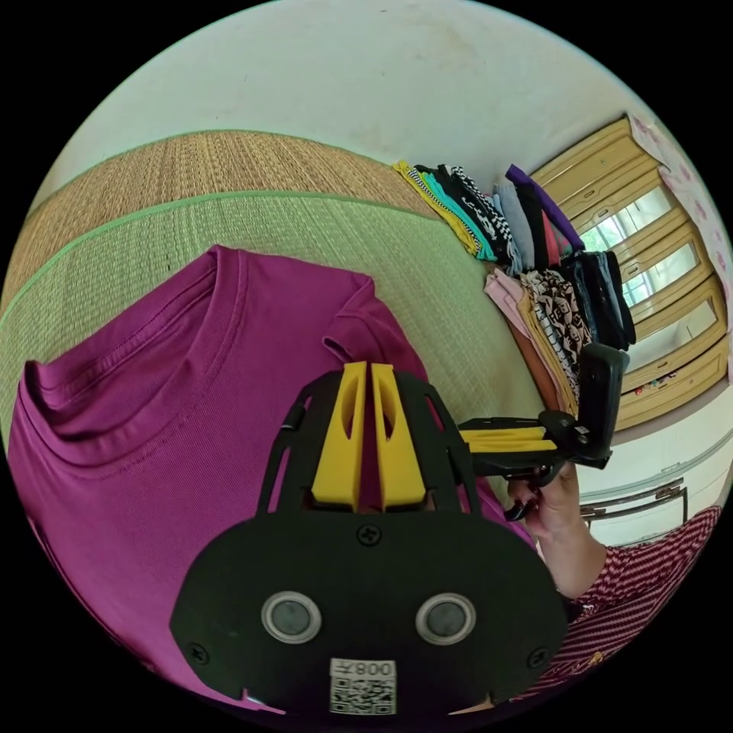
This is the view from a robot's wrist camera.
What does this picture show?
A black and yellow gripper is in front of a magenta shirt laid on a woven mat, with stacks of folded clothes and a wooden cabinet in the background.
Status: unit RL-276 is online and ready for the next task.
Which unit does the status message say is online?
RL-276
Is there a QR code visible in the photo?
Yes, there is.
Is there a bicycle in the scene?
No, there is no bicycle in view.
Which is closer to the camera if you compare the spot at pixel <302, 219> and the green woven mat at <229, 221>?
the green woven mat at <229, 221>
